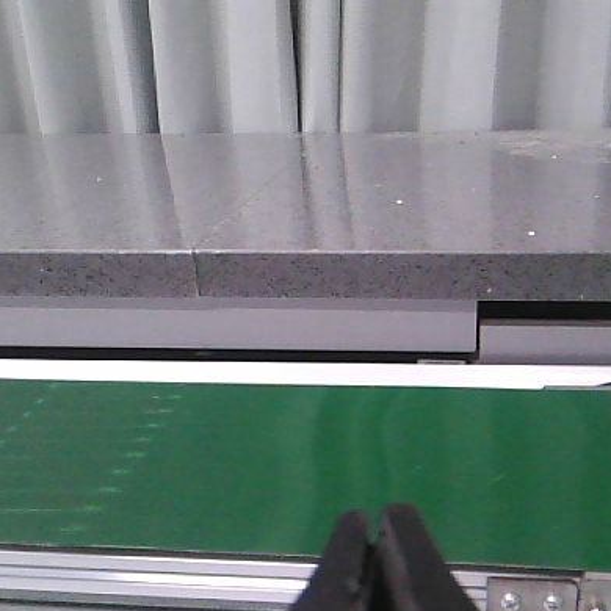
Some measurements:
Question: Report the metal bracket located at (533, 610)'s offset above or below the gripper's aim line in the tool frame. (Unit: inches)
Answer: The gripper should go 4.9 inches down.

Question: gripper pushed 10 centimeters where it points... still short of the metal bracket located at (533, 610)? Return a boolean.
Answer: true

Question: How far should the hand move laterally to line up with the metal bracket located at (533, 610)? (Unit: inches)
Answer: Just about 2.3 inches to the right.

